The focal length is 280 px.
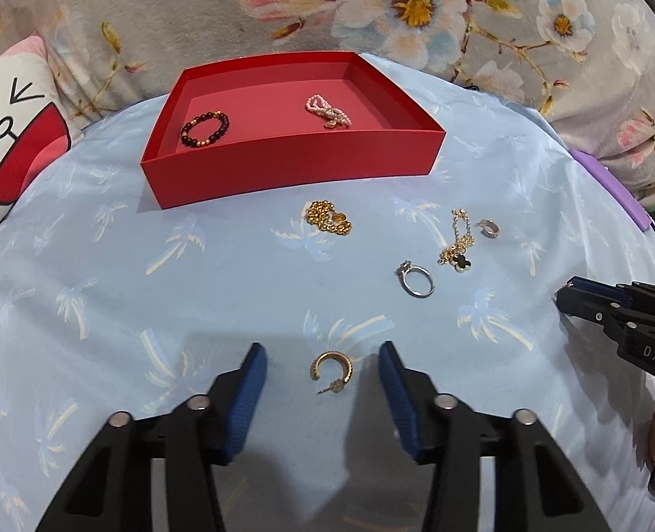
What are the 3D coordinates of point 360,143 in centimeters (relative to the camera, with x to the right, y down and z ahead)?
(2.5, -9.2, 19.7)

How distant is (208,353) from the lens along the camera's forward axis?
4.86 inches

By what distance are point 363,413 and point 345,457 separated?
2.1cm

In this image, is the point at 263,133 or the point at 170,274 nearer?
the point at 170,274

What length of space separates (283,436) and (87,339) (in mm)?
127

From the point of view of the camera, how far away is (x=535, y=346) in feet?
0.43

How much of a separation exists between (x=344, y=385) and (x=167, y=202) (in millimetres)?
183

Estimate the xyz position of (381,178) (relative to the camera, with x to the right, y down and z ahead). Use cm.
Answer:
(4.6, -7.5, 23.0)

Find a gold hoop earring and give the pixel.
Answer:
[332,370]

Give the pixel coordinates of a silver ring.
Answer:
[416, 279]

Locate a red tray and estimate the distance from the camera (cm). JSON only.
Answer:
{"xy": [293, 169], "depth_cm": 20.3}

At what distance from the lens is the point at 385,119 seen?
0.29m

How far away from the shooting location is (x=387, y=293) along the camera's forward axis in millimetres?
154

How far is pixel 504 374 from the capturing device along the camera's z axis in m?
0.12

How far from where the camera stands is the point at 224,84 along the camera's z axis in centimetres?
31.6

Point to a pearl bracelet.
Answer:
[327, 110]

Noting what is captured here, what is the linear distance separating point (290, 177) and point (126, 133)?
0.27 metres

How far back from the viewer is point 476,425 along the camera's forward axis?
6.1 centimetres

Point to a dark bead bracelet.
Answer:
(206, 130)

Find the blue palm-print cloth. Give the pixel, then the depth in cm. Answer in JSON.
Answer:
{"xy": [136, 274], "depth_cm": 15.1}

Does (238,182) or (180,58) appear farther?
(180,58)

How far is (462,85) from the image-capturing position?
40.9cm

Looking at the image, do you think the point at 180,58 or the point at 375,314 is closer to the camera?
the point at 375,314
